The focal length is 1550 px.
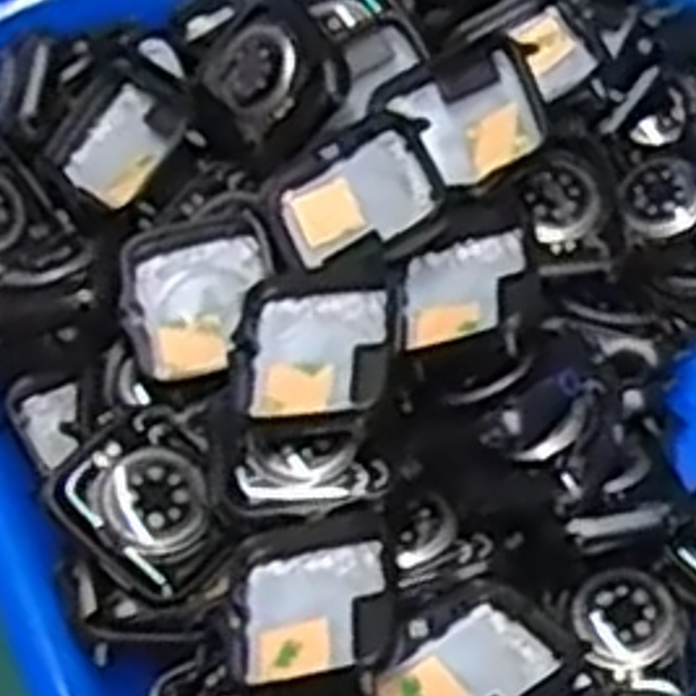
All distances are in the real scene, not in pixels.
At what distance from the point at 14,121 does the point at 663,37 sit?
0.581 feet

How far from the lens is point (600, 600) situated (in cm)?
35.3

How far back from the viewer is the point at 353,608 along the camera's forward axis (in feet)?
1.095

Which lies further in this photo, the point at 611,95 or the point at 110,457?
the point at 611,95

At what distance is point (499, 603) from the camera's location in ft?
1.105

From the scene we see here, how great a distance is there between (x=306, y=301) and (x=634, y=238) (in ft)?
0.291

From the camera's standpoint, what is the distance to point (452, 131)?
1.288 feet

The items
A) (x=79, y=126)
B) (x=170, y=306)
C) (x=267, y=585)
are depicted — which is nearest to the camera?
(x=267, y=585)

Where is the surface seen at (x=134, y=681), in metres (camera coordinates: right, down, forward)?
(-0.047, 0.074, 0.346)

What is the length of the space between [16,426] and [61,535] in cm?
3.9

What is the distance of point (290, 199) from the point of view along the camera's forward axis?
15.37 inches

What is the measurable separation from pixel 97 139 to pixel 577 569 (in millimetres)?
182

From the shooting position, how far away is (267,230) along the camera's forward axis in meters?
0.390

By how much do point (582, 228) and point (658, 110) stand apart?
57 millimetres

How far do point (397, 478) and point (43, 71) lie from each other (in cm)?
16.2

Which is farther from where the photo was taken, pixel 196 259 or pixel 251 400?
pixel 196 259

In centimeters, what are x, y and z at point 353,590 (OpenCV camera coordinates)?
(0.1, 5.3, 33.7)

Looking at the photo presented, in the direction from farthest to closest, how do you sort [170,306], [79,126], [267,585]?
[79,126], [170,306], [267,585]

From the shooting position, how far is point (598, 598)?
352 millimetres

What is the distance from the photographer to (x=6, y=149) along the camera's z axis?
0.431 metres

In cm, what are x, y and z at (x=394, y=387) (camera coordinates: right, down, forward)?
(1.1, 0.9, 36.4)

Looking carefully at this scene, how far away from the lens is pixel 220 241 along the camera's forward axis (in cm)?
39.1
